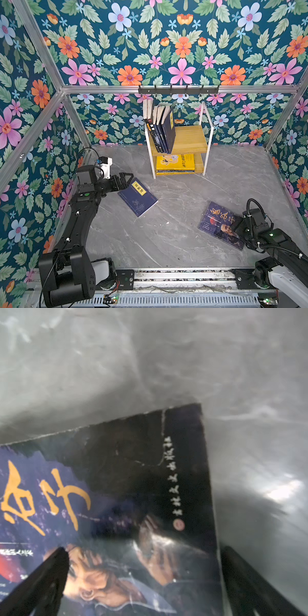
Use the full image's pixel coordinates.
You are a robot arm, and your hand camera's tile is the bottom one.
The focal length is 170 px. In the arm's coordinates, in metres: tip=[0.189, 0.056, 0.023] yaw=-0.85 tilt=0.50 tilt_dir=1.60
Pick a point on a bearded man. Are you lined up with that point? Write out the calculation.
Bearded man: pixel (93, 577)
Going straight down, the gripper lands at: (140, 555)
Offset right in the picture ≈ -0.029 m
Offset up in the picture ≈ -0.020 m
Picture right, in the arm's axes = (cos(yaw), sin(yaw)) = (cos(-0.85), sin(-0.85)) = (0.660, -0.751)
Picture up, in the arm's axes = (-sin(yaw), cos(yaw)) = (0.751, 0.660)
Move = offset right * picture right + offset up * picture up = -0.029 * (0.660, -0.751) + (-0.020) * (0.751, 0.660) = (-0.034, 0.009) m
Goal = tip + move = (0.189, 0.056) + (-0.034, 0.009) = (0.155, 0.065) m
Length of the move = sqrt((-0.034)^2 + 0.009^2) = 0.035 m
Lined up (within 0.02 m)? 0.035 >= 0.02, so no
